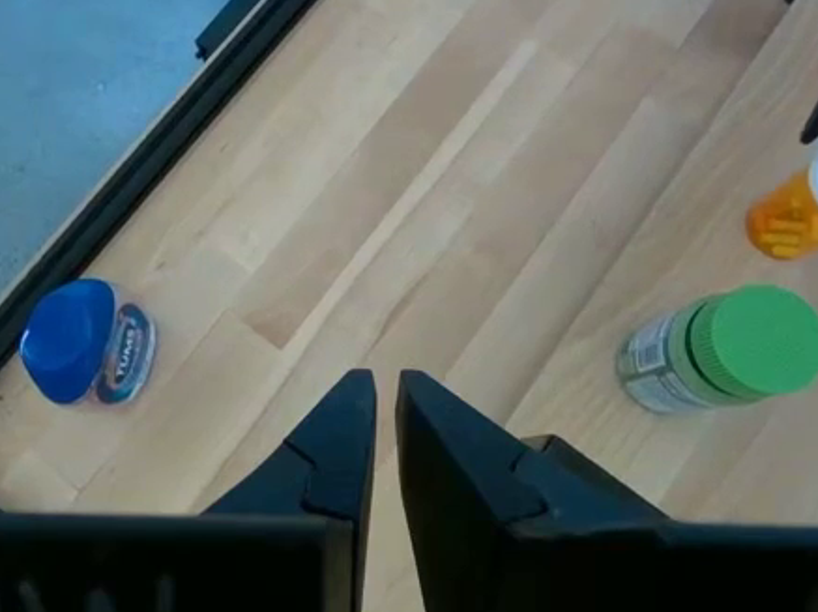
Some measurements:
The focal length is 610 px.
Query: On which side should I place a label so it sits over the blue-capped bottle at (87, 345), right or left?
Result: left
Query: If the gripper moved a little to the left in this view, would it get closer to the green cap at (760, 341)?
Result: no
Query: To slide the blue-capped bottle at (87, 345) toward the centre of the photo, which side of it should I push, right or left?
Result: left
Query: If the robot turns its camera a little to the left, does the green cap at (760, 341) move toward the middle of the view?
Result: no
